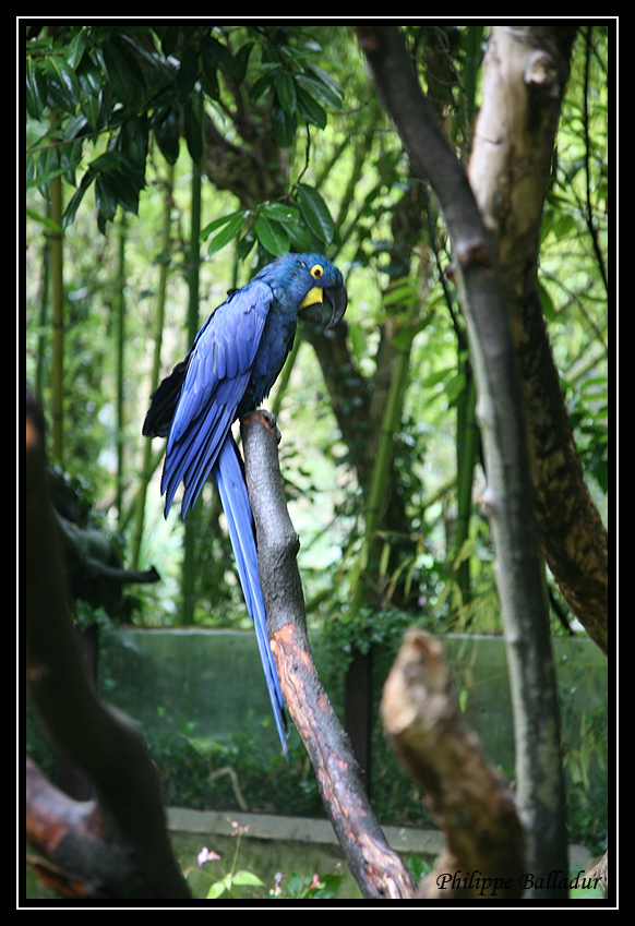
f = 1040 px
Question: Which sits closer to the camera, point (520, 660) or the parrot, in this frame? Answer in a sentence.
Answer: Of the parrot and point (520, 660), the one nearer the lens is point (520, 660).

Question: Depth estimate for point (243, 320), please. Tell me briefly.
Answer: The image puts point (243, 320) at a depth of 1.64 meters.

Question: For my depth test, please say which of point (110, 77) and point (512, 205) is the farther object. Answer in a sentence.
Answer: Comparing how far point (110, 77) and point (512, 205) are from the camera, the farther is point (110, 77).

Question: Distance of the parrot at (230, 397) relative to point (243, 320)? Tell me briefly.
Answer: From point (243, 320) to the parrot at (230, 397) it is 0.13 meters.

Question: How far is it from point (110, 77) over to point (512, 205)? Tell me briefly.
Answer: The distance separating point (110, 77) and point (512, 205) is roughly 0.89 meters.

